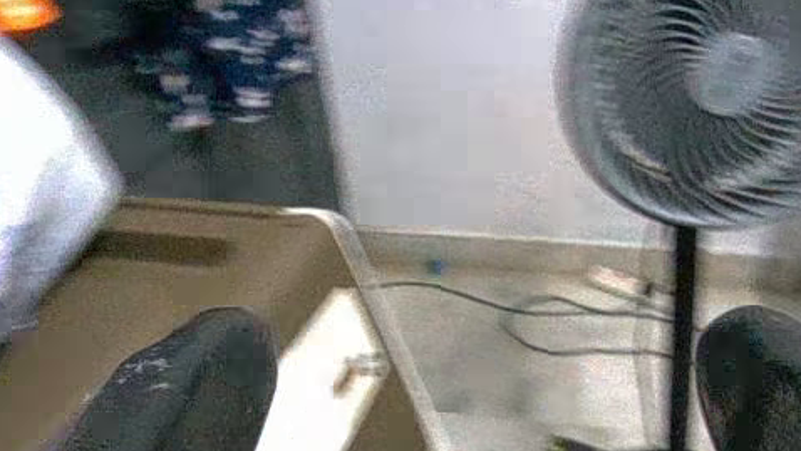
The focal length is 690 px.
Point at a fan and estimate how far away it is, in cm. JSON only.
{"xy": [729, 46], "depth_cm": 53.0}
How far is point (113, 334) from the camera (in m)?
0.282
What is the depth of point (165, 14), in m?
0.834
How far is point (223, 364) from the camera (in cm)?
8.2
